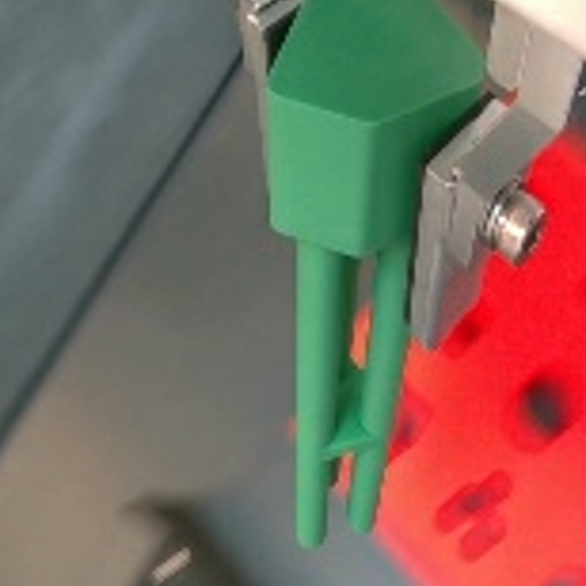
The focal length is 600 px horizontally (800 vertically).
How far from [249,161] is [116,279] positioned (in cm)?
14.3

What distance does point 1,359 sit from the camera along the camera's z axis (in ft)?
1.743

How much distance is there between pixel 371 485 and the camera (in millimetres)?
193

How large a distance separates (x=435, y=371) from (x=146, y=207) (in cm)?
29.2

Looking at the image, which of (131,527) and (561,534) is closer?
(561,534)

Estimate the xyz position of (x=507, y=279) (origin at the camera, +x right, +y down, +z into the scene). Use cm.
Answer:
(14.4, -0.7, 38.8)

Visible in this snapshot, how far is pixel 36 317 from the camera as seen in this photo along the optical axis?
1.749ft

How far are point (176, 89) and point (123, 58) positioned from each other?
4.6 cm

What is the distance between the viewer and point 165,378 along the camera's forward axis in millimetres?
508

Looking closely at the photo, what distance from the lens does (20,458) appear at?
53.5 centimetres

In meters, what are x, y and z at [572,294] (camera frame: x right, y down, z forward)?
(0.182, 0.001, 0.374)

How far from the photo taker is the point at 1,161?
1.669ft

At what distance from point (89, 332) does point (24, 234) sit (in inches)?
3.18

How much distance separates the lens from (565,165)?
0.393 metres

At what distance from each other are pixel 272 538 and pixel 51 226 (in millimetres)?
274

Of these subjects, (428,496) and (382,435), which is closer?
(382,435)

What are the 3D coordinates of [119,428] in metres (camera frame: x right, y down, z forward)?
(-0.146, 0.087, 0.512)

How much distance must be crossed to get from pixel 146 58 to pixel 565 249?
1.177 feet

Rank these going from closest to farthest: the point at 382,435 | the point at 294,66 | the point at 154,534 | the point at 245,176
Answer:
1. the point at 294,66
2. the point at 382,435
3. the point at 154,534
4. the point at 245,176

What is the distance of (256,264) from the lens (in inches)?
19.83

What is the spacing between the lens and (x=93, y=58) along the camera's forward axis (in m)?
0.515

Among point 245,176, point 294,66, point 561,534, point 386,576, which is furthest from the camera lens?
point 245,176

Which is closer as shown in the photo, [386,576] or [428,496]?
[428,496]
